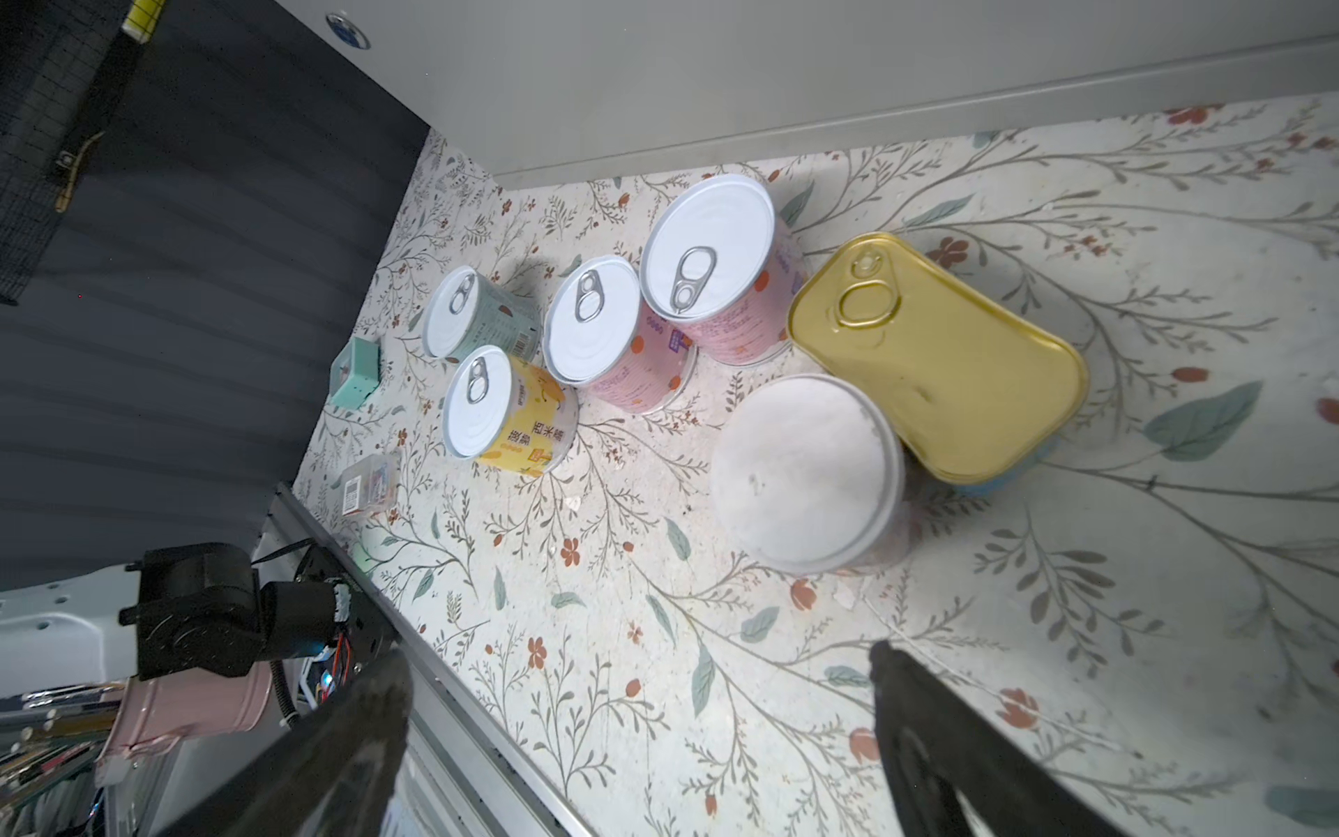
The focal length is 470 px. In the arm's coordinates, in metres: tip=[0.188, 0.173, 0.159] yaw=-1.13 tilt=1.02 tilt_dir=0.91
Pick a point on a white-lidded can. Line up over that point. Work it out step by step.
White-lidded can: pixel (806, 460)
Where the gripper would land: (838, 642)
Offset right in the image ≈ 0.018 m (measured parallel to the ground, though from here the point appears left of the landing spot)
Offset up in the image ≈ 0.057 m
Image right, in the arm's axes = (cos(yaw), sin(yaw)) = (cos(-1.13), sin(-1.13)) = (0.427, -0.904)
Image up, in the arm's axes = (-sin(yaw), cos(yaw)) = (0.904, 0.427)
Move = offset right × image right + offset up × image up = 0.018 × (0.427, -0.904) + 0.057 × (0.904, 0.427) = (0.059, 0.008) m
New position = tip + move = (0.188, 0.173) + (0.059, 0.008) = (0.247, 0.181) m
Length of the move = √(0.059² + 0.008²) = 0.060 m
Lined up before moving (within 0.02 m)? 0.060 ≥ 0.02, so no
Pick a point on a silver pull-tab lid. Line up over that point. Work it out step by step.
Silver pull-tab lid: pixel (685, 291)
Where the gripper would land: (838, 642)
Offset right in the image ≈ -0.033 m
Offset up in the image ≈ 0.150 m
Image right, in the arm's axes = (cos(yaw), sin(yaw)) = (cos(-1.13), sin(-1.13)) = (0.427, -0.904)
Image up, in the arm's axes = (-sin(yaw), cos(yaw)) = (0.904, 0.427)
Move = offset right × image right + offset up × image up = -0.033 × (0.427, -0.904) + 0.150 × (0.904, 0.427) = (0.122, 0.094) m
New position = tip + move = (0.188, 0.173) + (0.122, 0.094) = (0.310, 0.267) m
Length of the move = √(0.122² + 0.094²) = 0.154 m
Lined up before moving (within 0.02 m)? 0.154 ≥ 0.02, so no
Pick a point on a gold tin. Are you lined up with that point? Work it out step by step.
Gold tin: pixel (973, 381)
Where the gripper would land: (838, 642)
Offset right in the image ≈ 0.071 m
Offset up in the image ≈ 0.079 m
Image right, in the arm's axes = (cos(yaw), sin(yaw)) = (cos(-1.13), sin(-1.13)) = (0.427, -0.904)
Image up, in the arm's axes = (-sin(yaw), cos(yaw)) = (0.904, 0.427)
Move = offset right × image right + offset up × image up = 0.071 × (0.427, -0.904) + 0.079 × (0.904, 0.427) = (0.102, -0.030) m
New position = tip + move = (0.188, 0.173) + (0.102, -0.030) = (0.290, 0.143) m
Length of the move = √(0.102² + (-0.030)²) = 0.106 m
Lined up (within 0.02 m)? 0.106 ≥ 0.02, so no
